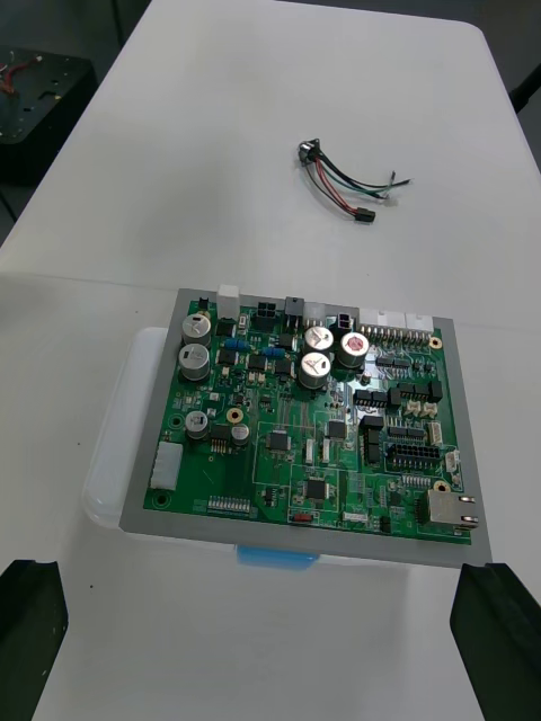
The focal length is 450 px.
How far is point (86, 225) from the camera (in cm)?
54.2
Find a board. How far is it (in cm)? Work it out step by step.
Pixel: (348, 452)
Opposite edges: (167, 403), (455, 440)
Size in the image = √((455 − 167)² + (440 − 403)²) = 290 px
Real size ≈ 17.1 cm
Distance from the camera = focal length × real size / size in the image = 450 × 17.1 / 290 = 26.5 cm
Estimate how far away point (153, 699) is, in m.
0.301
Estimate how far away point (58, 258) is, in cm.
50.8
